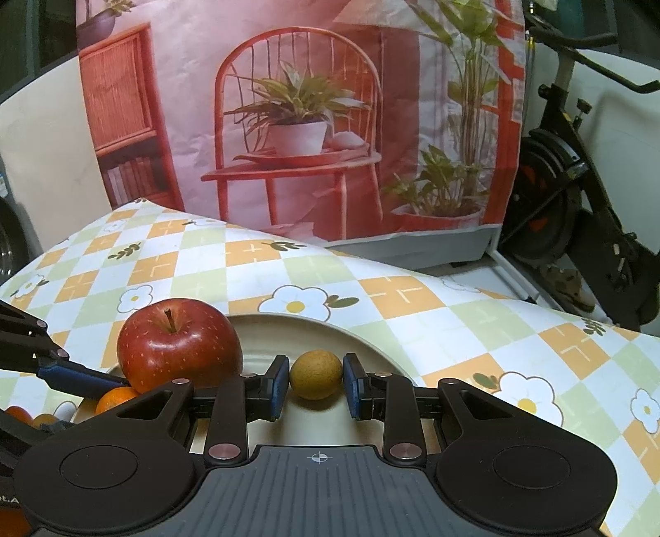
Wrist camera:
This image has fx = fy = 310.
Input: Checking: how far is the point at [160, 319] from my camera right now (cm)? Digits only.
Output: 14.0
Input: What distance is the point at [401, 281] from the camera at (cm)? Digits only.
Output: 26.2
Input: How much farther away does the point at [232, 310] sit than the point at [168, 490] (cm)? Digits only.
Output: 19.8
